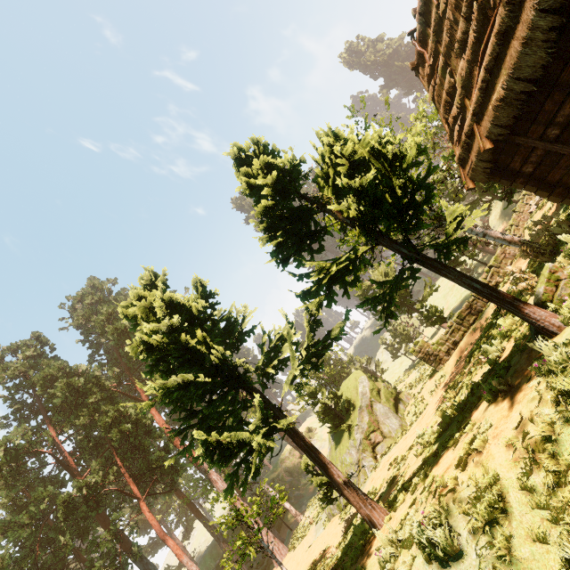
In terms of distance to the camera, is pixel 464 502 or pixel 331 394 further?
pixel 331 394

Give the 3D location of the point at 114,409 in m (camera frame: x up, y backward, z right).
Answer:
(-11.19, -25.67, -15.36)

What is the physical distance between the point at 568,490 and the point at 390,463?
13.1 m

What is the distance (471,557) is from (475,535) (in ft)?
0.79

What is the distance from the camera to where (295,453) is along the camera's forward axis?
51969 millimetres

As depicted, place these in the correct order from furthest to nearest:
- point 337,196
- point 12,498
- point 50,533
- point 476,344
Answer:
point 12,498 > point 50,533 > point 476,344 > point 337,196

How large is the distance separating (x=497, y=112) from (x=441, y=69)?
375 centimetres

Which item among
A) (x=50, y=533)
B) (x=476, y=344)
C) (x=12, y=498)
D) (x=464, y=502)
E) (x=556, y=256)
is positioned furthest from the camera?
(x=12, y=498)

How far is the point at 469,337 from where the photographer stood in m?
17.5

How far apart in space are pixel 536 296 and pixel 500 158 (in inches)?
244

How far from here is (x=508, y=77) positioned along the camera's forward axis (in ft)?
22.2

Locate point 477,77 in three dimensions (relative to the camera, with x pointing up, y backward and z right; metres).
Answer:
(5.78, -7.93, 5.36)

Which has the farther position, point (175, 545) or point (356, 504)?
point (175, 545)

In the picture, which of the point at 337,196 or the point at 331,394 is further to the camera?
the point at 331,394

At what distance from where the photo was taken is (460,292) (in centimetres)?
4612

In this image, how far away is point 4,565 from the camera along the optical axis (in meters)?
18.4

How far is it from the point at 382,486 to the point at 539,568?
1130 centimetres

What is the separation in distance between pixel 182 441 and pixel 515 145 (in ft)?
44.2

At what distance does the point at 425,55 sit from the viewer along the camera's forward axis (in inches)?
427

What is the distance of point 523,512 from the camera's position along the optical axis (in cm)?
347

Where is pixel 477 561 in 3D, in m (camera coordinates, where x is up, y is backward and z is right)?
(-3.46, -3.56, 2.41)

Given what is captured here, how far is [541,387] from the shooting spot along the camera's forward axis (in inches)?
167

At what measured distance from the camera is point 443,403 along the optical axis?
12.8m
